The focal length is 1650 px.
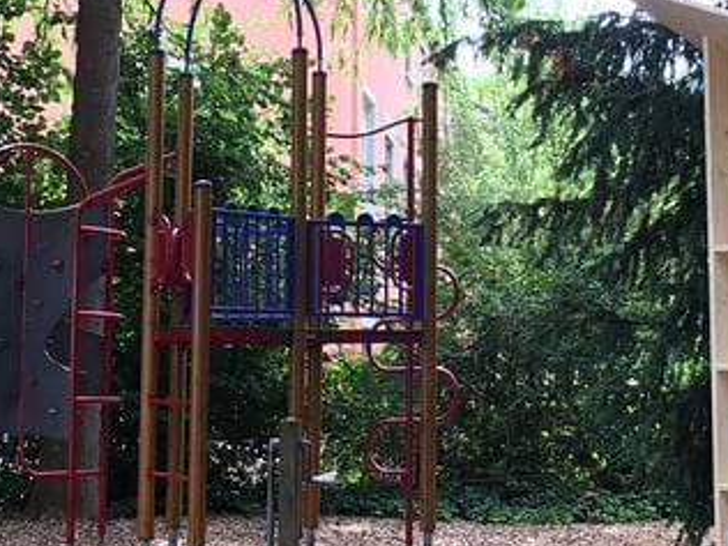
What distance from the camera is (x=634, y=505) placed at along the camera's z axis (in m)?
14.3

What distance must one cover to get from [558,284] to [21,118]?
189 inches

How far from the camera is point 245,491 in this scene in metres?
14.2

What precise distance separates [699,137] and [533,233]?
3.66 feet

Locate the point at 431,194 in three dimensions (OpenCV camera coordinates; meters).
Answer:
(0.43, -0.50, 10.41)

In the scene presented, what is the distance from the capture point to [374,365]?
13.0 metres

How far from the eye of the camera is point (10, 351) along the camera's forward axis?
10.4m

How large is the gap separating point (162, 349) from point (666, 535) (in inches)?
167

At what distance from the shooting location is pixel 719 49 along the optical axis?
19.0 feet

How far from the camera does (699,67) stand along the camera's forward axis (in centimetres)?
666

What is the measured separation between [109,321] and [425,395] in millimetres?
2352

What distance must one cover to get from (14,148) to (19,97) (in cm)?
353

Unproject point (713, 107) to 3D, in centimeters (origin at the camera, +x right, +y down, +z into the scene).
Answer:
(125, -59, 581)

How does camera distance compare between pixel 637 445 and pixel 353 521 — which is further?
pixel 353 521

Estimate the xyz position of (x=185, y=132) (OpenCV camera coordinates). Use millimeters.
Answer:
(-1041, -829, 9812)

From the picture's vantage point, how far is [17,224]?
10.5 meters

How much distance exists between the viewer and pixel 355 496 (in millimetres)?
14195

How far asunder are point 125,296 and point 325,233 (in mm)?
4195

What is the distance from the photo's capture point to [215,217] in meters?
9.68
